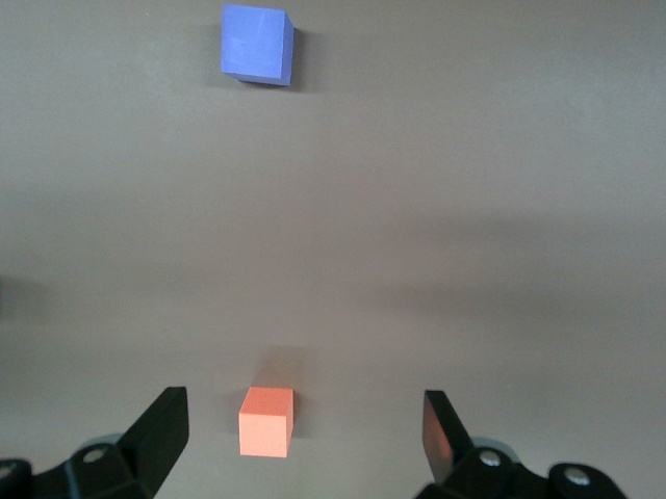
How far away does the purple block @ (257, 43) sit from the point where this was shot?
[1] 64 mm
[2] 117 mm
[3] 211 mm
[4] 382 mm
[4] 382 mm
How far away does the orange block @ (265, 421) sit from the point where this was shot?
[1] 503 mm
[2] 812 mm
[1] 503 mm
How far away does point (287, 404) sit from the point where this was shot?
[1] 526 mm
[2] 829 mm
[1] 526 mm
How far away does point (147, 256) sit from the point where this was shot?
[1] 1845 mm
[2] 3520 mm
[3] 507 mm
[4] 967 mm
[3] 507 mm
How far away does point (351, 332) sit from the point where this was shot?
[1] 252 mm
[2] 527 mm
[2] 527 mm
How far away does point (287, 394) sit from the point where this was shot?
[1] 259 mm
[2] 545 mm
[2] 545 mm
